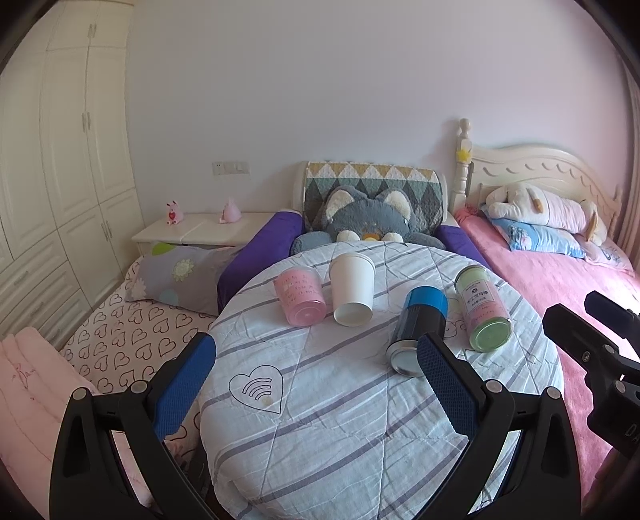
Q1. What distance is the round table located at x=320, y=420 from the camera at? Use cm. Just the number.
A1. 21

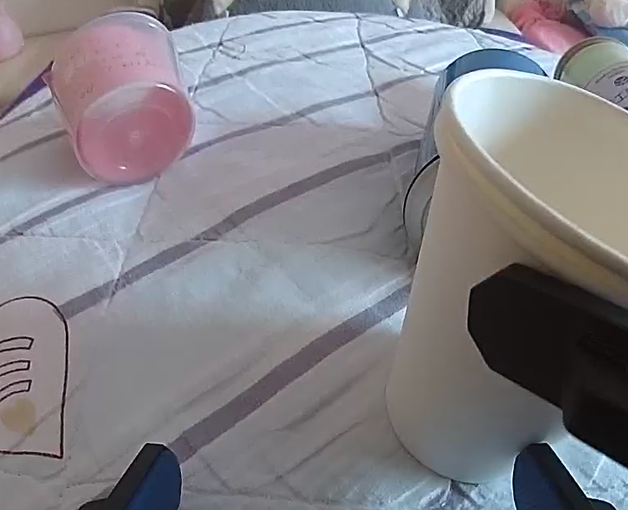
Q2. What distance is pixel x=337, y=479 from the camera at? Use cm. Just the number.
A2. 12

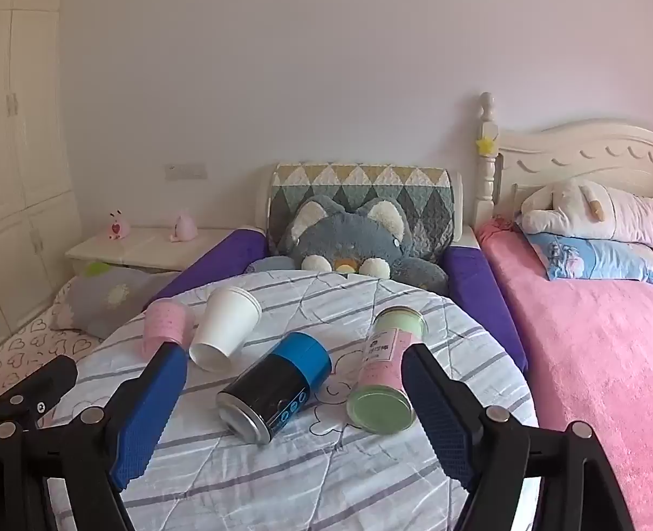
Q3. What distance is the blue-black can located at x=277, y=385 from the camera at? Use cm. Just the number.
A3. 28

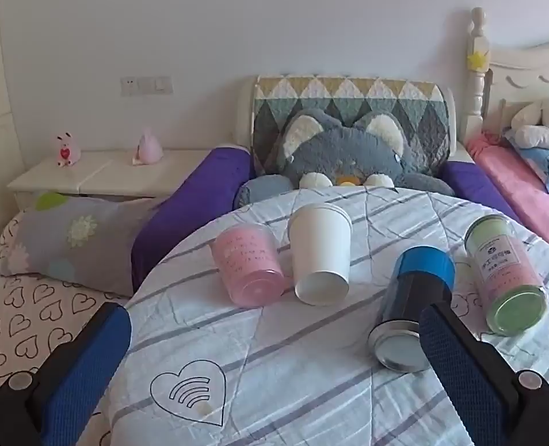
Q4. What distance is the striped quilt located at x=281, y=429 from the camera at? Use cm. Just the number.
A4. 23

